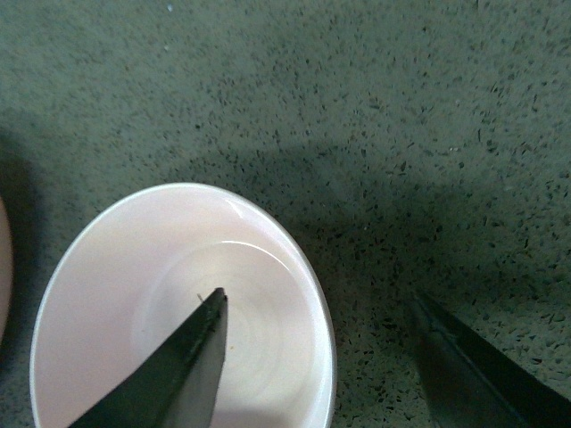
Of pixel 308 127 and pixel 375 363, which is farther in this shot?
pixel 308 127

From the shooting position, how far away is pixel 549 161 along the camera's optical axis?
13.3 cm

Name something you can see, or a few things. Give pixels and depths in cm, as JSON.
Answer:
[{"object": "bowl", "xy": [135, 294], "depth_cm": 16.4}]

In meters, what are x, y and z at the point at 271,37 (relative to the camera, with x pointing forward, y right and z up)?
(0.188, -0.008, 0.096)

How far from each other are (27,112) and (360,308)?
0.250m

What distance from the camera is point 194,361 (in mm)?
72

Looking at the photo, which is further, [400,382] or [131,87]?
[131,87]

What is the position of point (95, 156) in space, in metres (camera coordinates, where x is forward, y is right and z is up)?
(0.207, -0.111, 0.036)

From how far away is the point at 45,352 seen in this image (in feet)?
0.458

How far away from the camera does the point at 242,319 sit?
154 millimetres

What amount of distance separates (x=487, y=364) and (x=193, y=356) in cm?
5.9

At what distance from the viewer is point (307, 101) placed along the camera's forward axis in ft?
0.564

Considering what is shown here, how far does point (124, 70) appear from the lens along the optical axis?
0.713 ft

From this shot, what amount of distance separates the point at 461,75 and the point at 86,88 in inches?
8.51

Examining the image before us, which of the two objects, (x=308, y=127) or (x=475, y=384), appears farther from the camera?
(x=308, y=127)

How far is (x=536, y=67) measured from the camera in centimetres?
14.2

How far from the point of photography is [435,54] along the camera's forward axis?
15.7 cm

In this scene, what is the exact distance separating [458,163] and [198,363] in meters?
0.123
